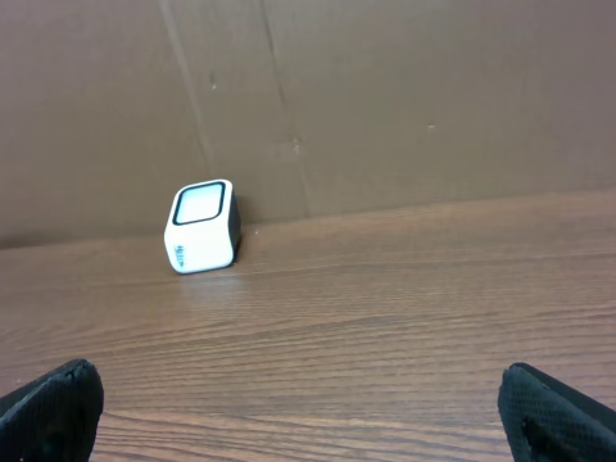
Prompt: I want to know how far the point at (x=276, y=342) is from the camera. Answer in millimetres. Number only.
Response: 401

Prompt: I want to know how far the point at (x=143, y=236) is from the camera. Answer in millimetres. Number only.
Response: 741

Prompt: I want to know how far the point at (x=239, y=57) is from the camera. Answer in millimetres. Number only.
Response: 575

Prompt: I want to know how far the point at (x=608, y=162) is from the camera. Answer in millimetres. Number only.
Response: 537

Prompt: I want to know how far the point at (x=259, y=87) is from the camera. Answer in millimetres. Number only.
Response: 588

